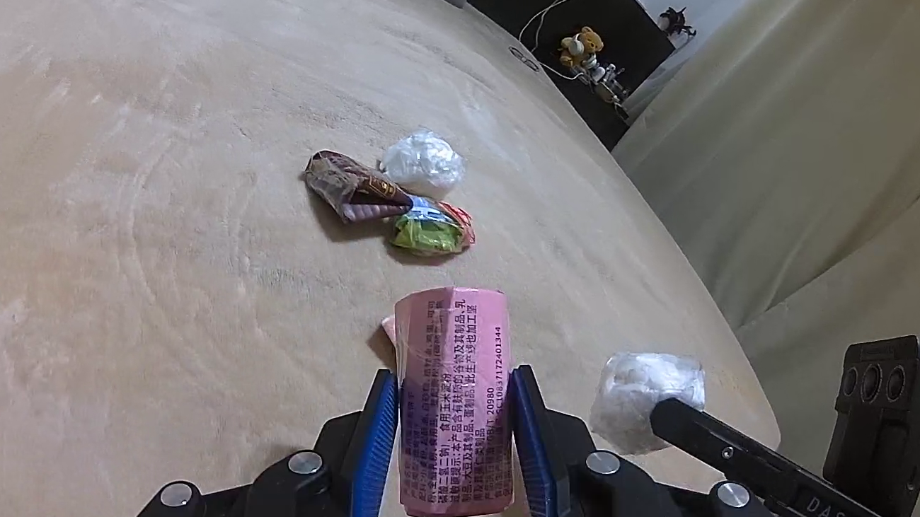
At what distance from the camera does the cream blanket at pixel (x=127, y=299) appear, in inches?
Approx. 6.1 in.

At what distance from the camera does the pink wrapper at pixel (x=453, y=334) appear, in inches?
Approx. 4.4 in.

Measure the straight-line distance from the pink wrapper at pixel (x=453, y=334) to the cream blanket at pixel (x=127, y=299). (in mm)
Approx. 152 mm.

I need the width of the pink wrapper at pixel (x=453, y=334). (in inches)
Approx. 1.1 in.

